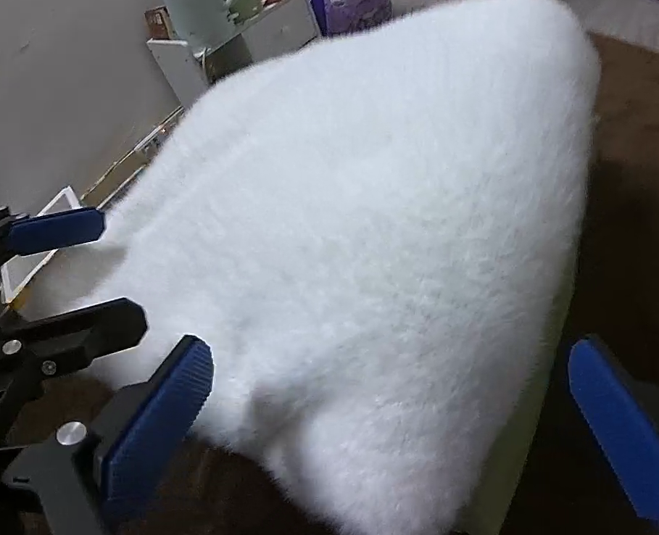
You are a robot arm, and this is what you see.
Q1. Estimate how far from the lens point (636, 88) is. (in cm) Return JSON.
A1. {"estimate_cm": 37}

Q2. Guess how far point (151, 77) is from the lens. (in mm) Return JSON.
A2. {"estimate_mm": 1187}

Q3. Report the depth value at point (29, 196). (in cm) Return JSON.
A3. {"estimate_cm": 108}

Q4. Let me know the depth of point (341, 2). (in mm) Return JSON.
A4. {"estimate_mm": 1194}

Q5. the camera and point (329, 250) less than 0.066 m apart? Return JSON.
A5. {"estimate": false}

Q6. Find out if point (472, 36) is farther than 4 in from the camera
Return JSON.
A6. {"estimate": true}

